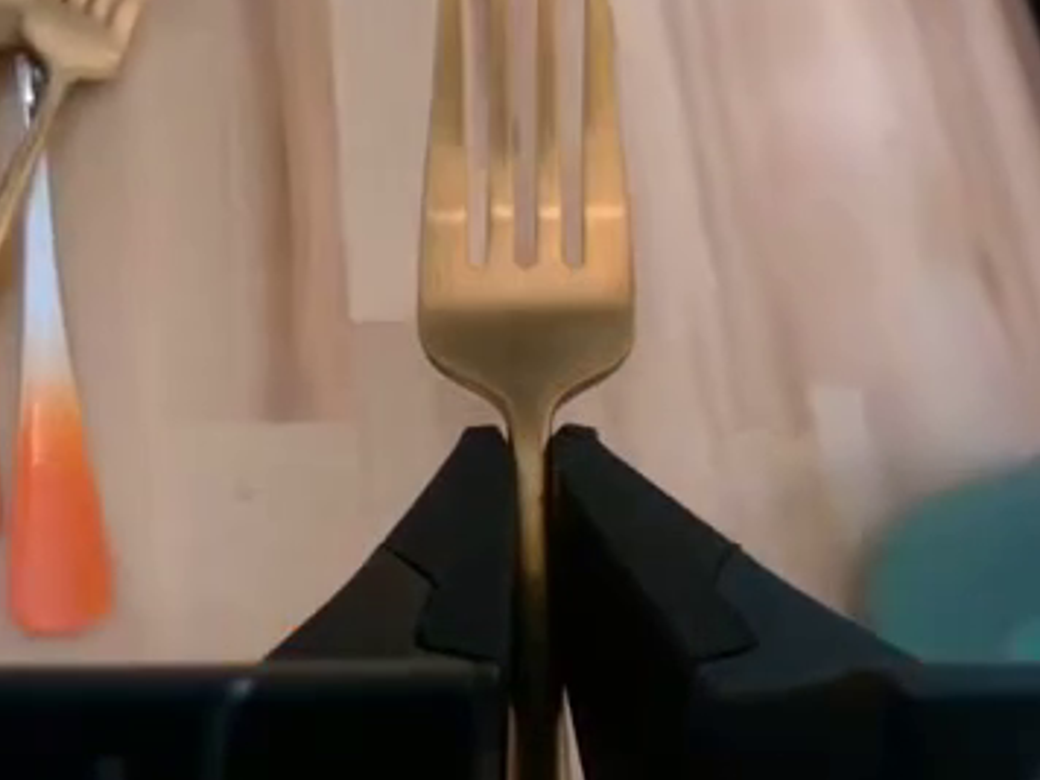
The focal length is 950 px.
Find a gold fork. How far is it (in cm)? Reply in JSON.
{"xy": [524, 325], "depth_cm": 12.5}
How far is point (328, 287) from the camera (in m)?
0.240
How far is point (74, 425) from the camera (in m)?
0.208
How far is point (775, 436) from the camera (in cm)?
27.2
